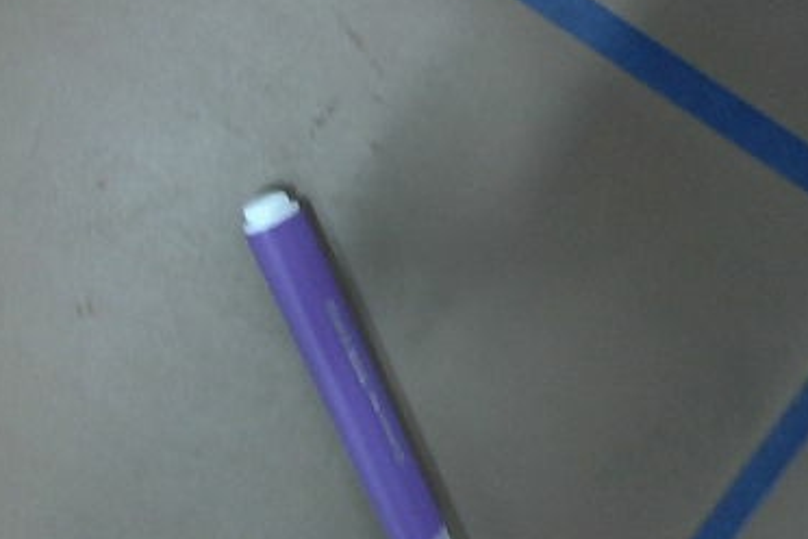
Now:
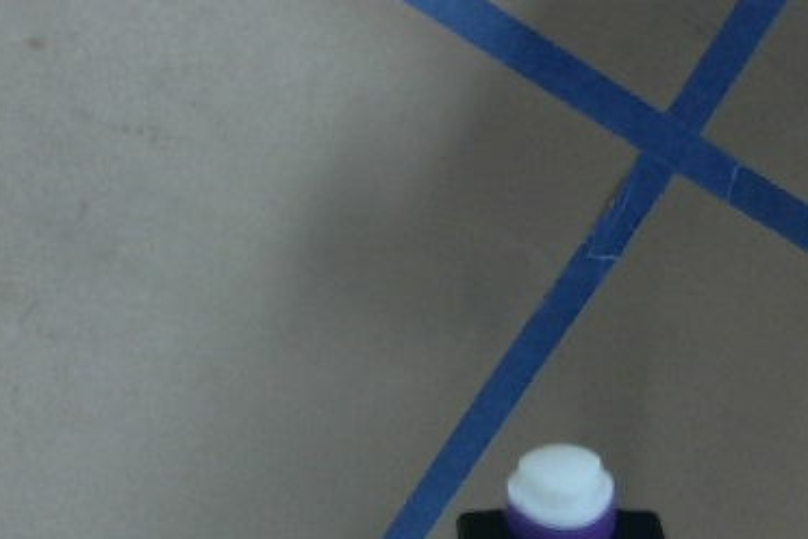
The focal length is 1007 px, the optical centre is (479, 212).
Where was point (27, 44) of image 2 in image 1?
[366, 146]
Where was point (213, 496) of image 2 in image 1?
out of view
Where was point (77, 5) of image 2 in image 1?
[411, 113]
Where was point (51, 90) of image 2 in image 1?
[382, 185]
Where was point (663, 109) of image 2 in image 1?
out of view
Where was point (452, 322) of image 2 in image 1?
[715, 406]
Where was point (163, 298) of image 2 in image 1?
[459, 372]
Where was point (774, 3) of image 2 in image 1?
out of view
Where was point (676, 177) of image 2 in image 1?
out of view
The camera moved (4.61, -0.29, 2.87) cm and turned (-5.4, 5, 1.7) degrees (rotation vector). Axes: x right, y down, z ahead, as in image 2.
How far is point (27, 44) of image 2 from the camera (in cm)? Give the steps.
Same point in image 1: (366, 146)
Lens distortion: small
With the camera's turn undone = (366, 146) rotated by (5.4, -5, -1.7) degrees = (271, 53)
Shift in x = 271 - 27 = 244 px
Pixels from centre = 271 - 479 = -208 px
Depth = (focal length * move right - pixels from centre * move ahead) / shift = (1007 * 4.61 - (-208) * 2.87) / 244 = (4642.27 - (-596.96)) / 244 = 5239.23 / 244 = 21.5 cm
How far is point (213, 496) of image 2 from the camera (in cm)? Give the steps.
Same point in image 1: out of view, so can't triangulate
Depth ≈ 25.1 cm
